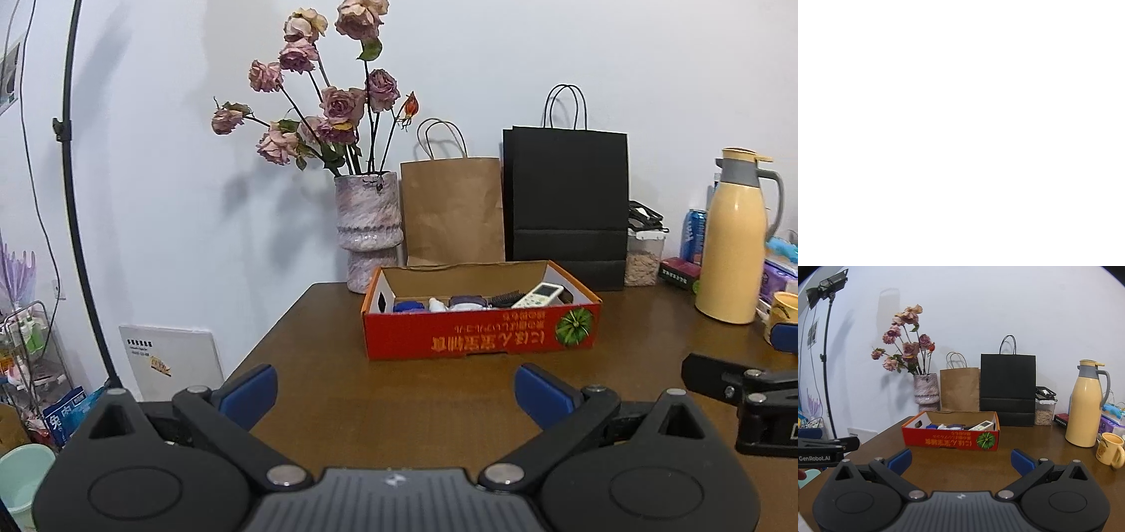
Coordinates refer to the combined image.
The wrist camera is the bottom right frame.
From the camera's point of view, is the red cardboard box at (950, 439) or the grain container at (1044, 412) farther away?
That would be the grain container.
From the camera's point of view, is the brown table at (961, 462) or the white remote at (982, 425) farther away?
That would be the white remote.
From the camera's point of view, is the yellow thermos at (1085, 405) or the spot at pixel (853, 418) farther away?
That would be the spot at pixel (853, 418).
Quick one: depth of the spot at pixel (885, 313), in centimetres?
It's 75.9 centimetres away.
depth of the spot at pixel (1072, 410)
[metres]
I'd estimate 0.456 metres.
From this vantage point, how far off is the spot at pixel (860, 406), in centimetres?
The camera is 100.4 centimetres from the spot at pixel (860, 406).
